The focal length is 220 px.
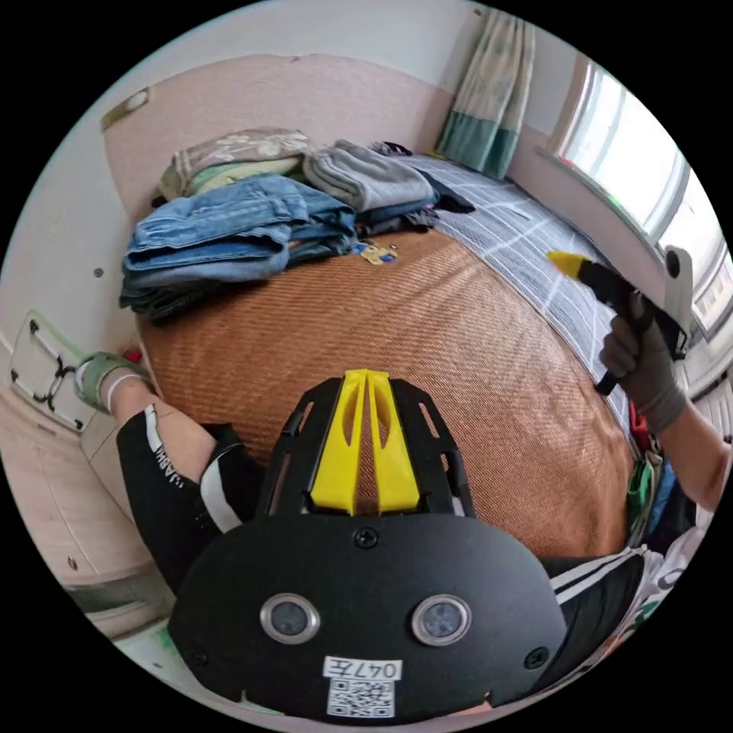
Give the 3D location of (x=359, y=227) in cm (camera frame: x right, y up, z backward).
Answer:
(-4.1, 63.5, -81.1)

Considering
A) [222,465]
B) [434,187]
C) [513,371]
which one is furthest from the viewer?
[434,187]

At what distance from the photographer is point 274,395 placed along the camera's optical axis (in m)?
0.508

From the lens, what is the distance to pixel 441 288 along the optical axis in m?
0.764

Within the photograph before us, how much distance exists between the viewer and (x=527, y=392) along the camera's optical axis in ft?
2.066

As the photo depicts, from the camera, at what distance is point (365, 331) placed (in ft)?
2.051

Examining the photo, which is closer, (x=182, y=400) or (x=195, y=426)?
(x=195, y=426)

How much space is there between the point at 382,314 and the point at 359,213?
0.487 metres

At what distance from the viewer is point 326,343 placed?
58.9cm

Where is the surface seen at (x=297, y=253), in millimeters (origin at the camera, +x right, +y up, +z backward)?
(-249, 417, -658)

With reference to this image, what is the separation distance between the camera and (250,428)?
18.51 inches

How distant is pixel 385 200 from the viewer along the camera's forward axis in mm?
722

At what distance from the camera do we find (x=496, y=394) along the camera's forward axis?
1.999 ft

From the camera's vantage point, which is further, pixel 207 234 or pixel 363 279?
pixel 363 279

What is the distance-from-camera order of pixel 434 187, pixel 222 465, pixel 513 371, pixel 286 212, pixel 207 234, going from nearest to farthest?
1. pixel 222 465
2. pixel 207 234
3. pixel 286 212
4. pixel 513 371
5. pixel 434 187

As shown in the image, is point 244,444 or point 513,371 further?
point 513,371

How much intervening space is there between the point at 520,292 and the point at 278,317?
107.0 cm

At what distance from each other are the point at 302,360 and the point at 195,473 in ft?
1.230

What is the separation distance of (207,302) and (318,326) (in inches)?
16.22

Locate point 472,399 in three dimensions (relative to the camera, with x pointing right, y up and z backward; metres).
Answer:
(0.307, -0.080, -0.590)

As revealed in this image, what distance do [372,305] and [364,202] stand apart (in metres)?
0.452

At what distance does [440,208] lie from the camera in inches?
43.19

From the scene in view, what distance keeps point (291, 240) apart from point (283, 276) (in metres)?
0.125
